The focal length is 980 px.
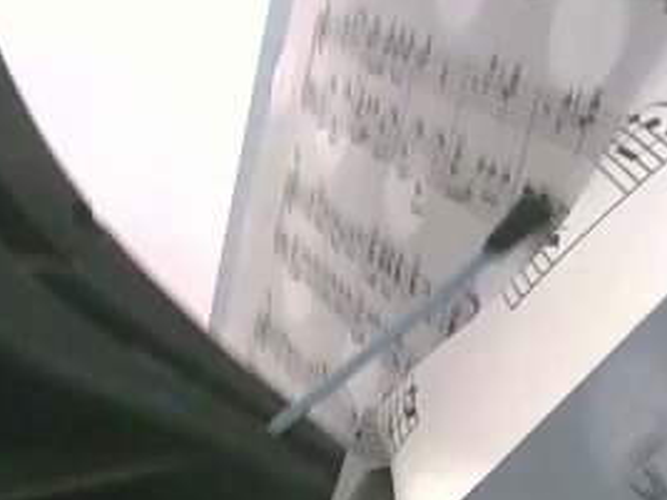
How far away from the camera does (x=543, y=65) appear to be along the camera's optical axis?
0.568 ft

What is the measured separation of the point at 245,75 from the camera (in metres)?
0.853

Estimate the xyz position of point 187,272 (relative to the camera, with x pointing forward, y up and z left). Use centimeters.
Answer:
(90.1, -2.2, 13.0)

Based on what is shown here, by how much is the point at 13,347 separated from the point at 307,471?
63 millimetres

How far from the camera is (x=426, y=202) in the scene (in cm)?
20.7

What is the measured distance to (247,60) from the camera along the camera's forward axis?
0.846 metres

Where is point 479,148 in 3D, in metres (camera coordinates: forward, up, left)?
(0.190, 0.019, -0.028)

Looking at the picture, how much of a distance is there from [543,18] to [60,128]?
63.9cm

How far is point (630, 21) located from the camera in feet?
0.502

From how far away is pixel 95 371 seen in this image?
17.5 centimetres

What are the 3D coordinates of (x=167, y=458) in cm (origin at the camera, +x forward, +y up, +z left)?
(18.8, -4.0, 3.2)

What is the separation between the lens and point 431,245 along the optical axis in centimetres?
20.5

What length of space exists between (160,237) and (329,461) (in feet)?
2.225

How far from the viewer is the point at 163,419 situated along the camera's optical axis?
181 millimetres

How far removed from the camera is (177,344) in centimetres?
20.0
